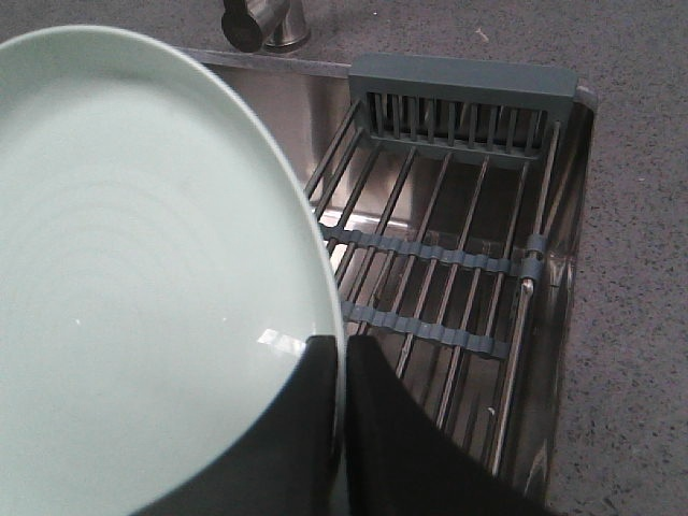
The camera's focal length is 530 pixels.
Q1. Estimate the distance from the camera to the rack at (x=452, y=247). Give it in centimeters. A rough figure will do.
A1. 45

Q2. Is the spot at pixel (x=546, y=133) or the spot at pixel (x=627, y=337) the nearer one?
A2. spot at pixel (x=627, y=337)

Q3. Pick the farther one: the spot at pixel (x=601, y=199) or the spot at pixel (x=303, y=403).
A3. spot at pixel (x=601, y=199)

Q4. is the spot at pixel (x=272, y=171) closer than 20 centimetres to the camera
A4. Yep.

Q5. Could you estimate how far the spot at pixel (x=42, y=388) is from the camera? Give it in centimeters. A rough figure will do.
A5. 16

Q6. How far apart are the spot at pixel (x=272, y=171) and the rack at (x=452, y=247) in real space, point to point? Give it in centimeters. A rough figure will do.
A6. 32

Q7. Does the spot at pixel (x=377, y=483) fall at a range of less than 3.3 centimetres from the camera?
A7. Nope.

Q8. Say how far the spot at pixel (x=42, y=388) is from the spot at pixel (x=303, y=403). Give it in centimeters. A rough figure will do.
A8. 12

